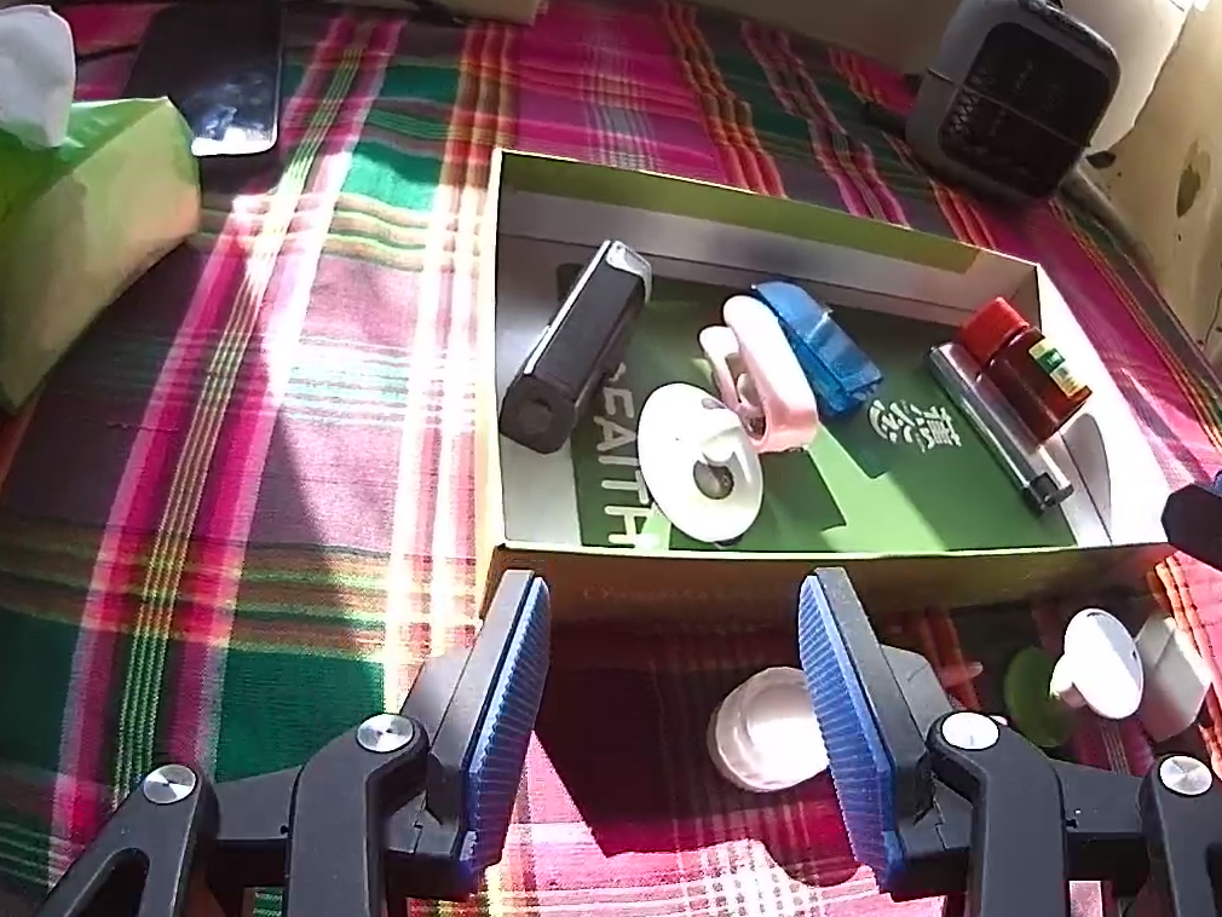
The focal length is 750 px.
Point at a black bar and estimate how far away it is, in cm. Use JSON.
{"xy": [578, 344], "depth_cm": 19.3}
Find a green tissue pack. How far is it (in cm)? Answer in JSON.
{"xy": [68, 217], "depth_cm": 14.6}
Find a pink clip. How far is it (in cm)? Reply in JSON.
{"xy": [760, 380], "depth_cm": 21.5}
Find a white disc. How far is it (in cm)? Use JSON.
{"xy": [703, 462], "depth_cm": 18.9}
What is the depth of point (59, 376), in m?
0.160
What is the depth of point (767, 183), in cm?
34.8
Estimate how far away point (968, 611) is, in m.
0.212
